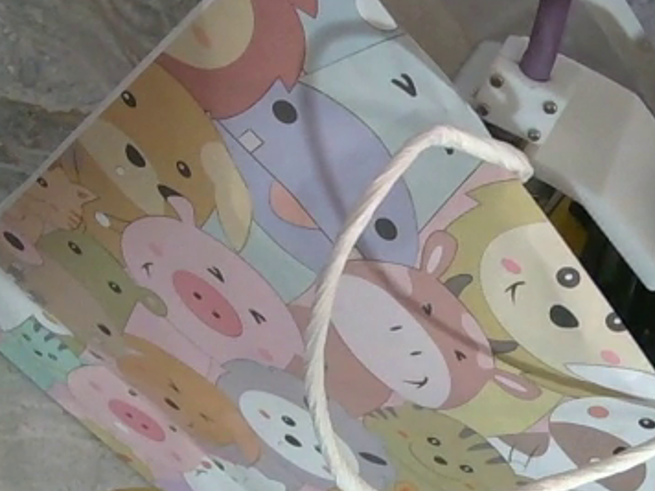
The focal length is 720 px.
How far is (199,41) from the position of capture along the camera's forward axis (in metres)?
0.16

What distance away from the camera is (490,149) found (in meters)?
0.14

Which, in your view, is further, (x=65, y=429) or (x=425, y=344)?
(x=65, y=429)

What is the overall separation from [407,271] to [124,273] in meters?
0.11

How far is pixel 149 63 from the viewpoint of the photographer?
17.8cm

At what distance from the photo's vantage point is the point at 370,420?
0.23 m

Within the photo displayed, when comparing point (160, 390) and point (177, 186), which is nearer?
point (177, 186)

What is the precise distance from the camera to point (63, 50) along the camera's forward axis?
0.41 m

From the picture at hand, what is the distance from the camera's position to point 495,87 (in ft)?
0.57

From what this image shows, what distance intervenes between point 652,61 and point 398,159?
0.14 metres

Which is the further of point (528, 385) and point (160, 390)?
point (160, 390)

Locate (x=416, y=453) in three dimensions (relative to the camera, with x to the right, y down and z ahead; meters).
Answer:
(0.029, 0.067, 0.228)

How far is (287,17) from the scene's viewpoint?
0.15m

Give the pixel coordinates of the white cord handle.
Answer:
(319,365)

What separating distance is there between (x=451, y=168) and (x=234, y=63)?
54mm

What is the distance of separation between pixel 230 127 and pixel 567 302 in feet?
0.29

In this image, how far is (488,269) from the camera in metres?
0.17

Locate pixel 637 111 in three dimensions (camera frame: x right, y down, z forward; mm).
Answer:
(90, -39, 202)
